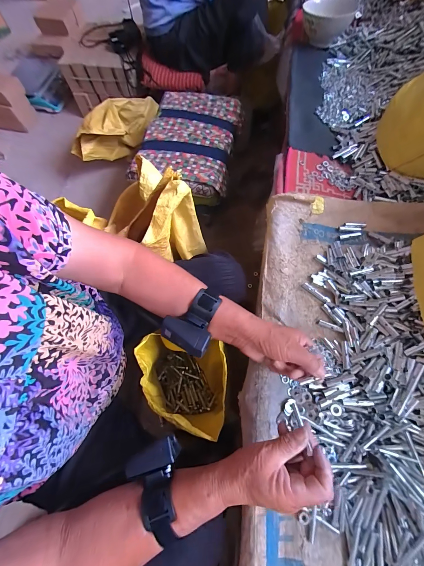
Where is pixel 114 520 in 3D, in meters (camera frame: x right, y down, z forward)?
(-0.111, 0.270, 0.286)

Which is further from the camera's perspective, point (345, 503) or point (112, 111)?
point (112, 111)

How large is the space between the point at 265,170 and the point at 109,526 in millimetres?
1180

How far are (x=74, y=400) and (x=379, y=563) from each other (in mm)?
454

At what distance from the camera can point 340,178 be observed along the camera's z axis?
55.9 centimetres

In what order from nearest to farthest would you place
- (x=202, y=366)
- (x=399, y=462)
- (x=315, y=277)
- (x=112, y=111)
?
(x=399, y=462) < (x=315, y=277) < (x=202, y=366) < (x=112, y=111)

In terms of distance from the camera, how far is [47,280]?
0.896ft

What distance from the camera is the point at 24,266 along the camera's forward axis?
0.241 meters

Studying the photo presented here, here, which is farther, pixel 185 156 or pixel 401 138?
pixel 185 156

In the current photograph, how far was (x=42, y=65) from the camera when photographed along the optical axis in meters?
1.578

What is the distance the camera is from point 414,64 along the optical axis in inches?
24.49

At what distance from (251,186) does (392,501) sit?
107.9 cm

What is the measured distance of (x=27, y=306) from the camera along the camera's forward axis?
0.838ft

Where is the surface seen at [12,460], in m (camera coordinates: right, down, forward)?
(-0.203, 0.180, 0.255)

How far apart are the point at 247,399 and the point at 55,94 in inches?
74.42

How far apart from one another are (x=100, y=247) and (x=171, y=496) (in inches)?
12.03

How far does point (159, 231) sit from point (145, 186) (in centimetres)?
18.6

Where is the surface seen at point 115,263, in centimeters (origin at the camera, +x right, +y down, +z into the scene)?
(-12.7, -2.5, 33.1)

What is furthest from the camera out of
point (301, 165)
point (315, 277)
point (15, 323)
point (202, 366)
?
point (202, 366)

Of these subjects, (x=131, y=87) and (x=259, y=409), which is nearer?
(x=259, y=409)

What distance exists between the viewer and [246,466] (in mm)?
282

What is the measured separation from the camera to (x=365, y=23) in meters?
0.788

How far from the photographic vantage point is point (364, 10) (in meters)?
0.806
